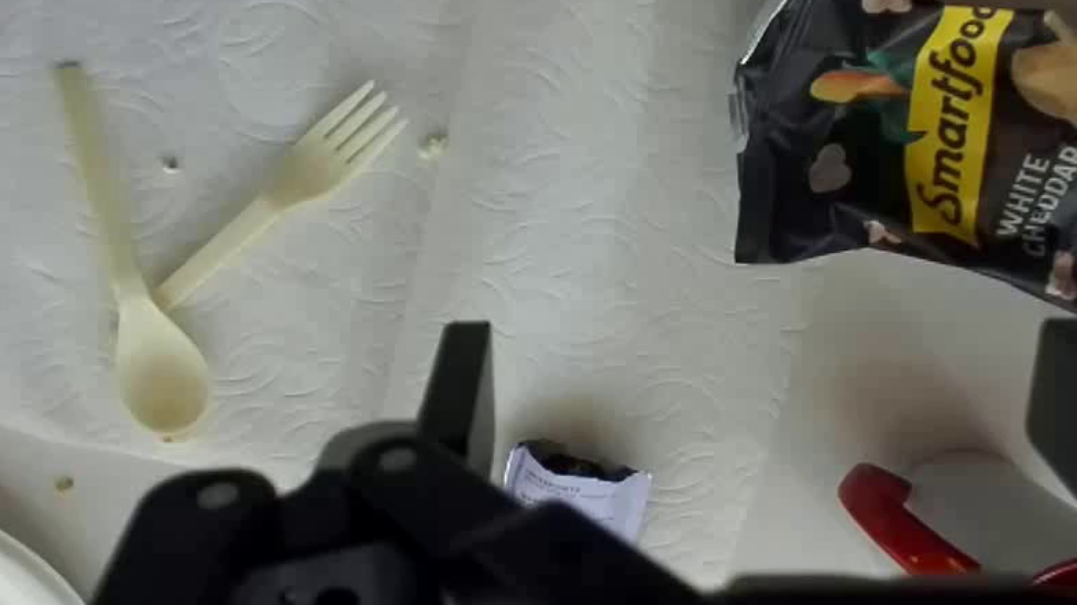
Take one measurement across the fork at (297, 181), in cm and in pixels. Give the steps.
Real size ≈ 11.4 cm
Endpoints: (157, 302), (376, 114)
Size in pixels = √((376 - 157)² + (302 - 114)²) = 289 px
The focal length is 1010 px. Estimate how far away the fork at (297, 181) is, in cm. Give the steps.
Depth = focal length × real size / size in pixels = 1010 × 11.4 / 289 = 39.8 cm
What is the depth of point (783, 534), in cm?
42.7
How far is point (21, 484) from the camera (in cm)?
41.3
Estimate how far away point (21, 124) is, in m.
0.386
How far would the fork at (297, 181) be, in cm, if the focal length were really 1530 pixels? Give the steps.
Depth = focal length × real size / size in pixels = 1530 × 11.4 / 289 = 60.4 cm
